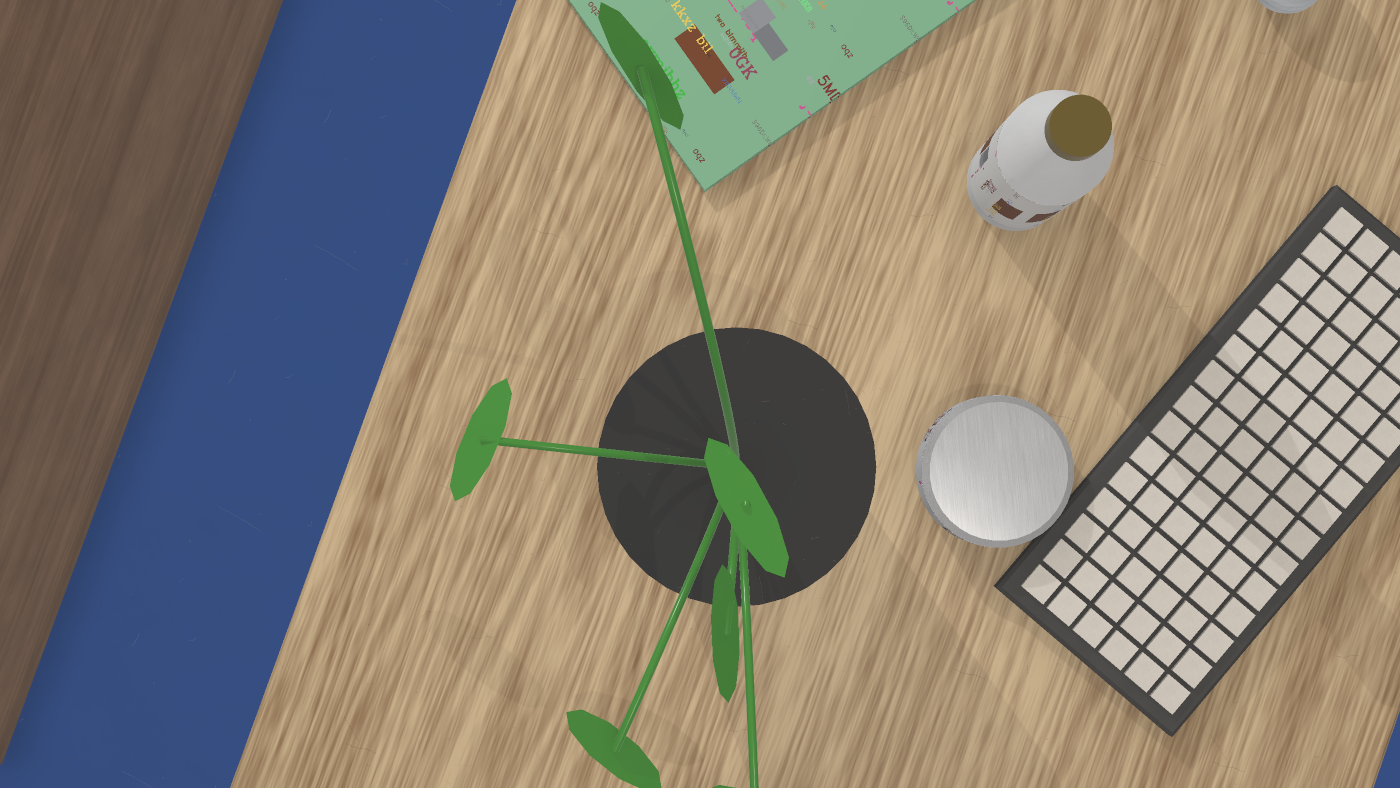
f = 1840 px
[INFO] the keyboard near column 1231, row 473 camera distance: 1.042 m
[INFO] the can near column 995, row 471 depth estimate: 1.024 m
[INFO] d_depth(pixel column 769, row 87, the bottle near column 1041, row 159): 0.144 m
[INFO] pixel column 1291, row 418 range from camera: 1.046 m
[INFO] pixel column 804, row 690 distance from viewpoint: 1.054 m
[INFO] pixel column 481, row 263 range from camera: 1.063 m
